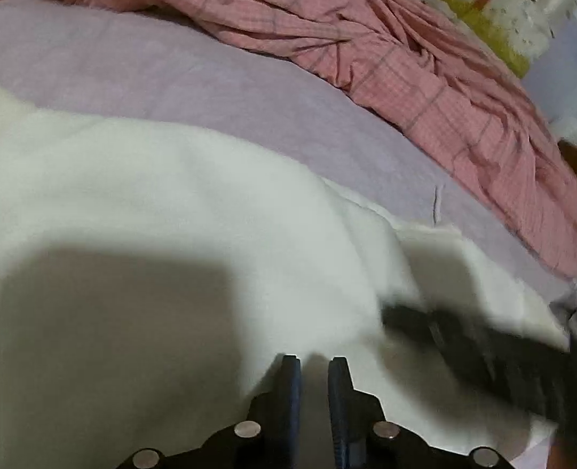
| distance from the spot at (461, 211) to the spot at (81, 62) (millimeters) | 516 |
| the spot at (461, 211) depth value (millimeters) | 448 |
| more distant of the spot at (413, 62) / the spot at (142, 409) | spot at (413, 62) |
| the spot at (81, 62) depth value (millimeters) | 227 |
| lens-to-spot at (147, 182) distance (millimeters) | 128 |
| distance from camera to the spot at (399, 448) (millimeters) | 61 |
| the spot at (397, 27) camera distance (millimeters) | 593 |
